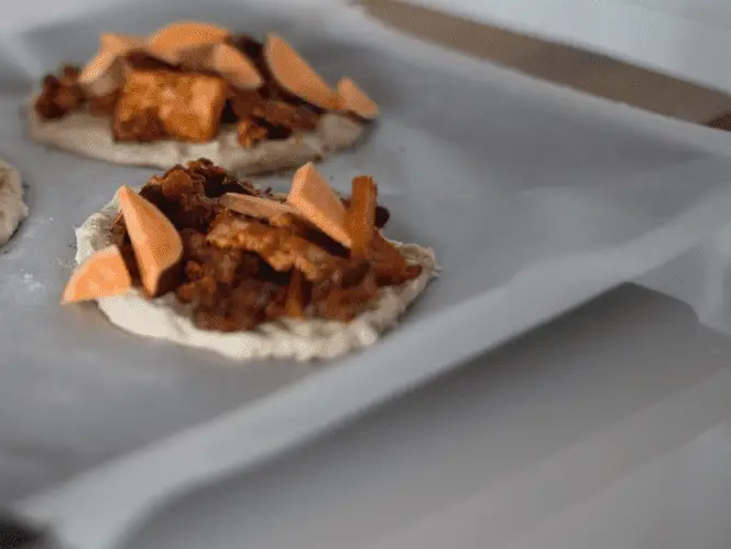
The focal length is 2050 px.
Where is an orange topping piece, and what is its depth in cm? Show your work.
Position in the image: (149, 238)
Endpoints: (126, 186), (161, 289)
Size in the image = √((161 - 126)² + (289 - 186)²) = 109 px
Physical size ≈ 3.5 cm
Distance = focal length × physical size / size in the image = 2050 × 3.5 / 109 = 65.8 cm
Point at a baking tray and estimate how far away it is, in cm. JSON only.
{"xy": [85, 383], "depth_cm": 63.1}
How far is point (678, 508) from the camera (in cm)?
58.0
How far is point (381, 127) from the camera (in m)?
0.81
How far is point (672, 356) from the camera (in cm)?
64.3
